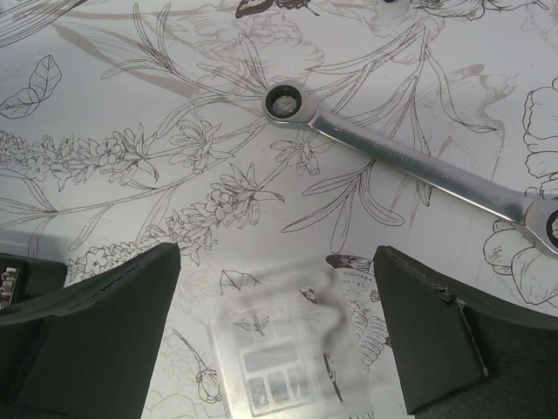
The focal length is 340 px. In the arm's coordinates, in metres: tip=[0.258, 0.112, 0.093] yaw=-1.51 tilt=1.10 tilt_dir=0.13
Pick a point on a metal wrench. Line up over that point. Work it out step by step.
Metal wrench: pixel (534, 216)
Where the gripper would land: (290, 265)
Error right in the image ~ 0.153 m
Error up in the image ~ 0.028 m
Image right, in the arm's axes = (cos(yaw), sin(yaw)) = (cos(-1.51), sin(-1.51)) = (0.061, -0.998)
Image up, in the arm's axes = (-sin(yaw), cos(yaw)) = (0.998, 0.061)
Move = error right * image right + error up * image up = 0.153 * (0.061, -0.998) + 0.028 * (0.998, 0.061) = (0.037, -0.151) m
New position = tip + move = (0.258, 0.112) + (0.037, -0.151) = (0.295, -0.039) m
Length of the move = sqrt(0.037**2 + (-0.151)**2) = 0.155 m
Already lined up (within 0.02 m)? 0.155 >= 0.02, so no
